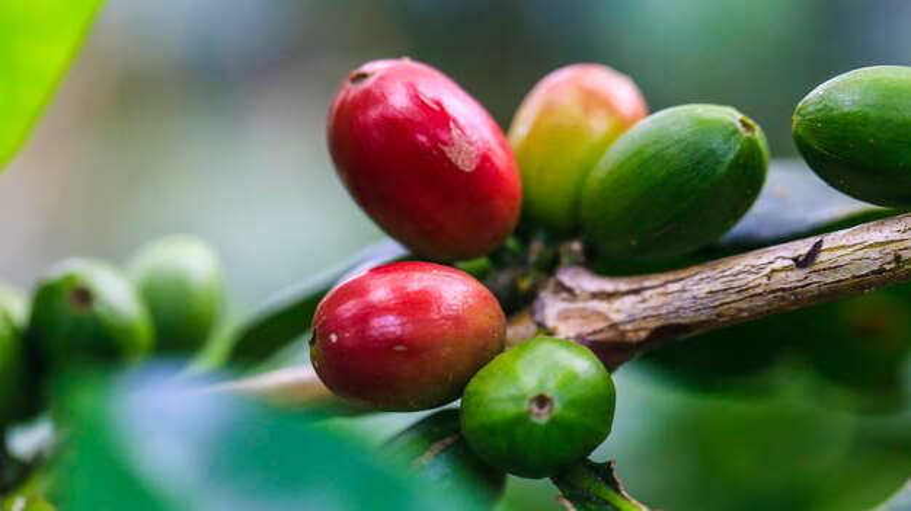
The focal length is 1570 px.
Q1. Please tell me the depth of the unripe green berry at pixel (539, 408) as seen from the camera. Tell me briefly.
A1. That's 98 mm.

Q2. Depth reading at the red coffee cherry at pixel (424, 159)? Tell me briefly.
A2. It's roughly 111 mm from the lens.

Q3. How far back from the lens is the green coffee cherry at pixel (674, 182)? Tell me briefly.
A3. It's roughly 111 mm from the lens.

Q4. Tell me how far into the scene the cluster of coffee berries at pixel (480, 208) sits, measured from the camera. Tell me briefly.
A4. The depth is 115 mm.

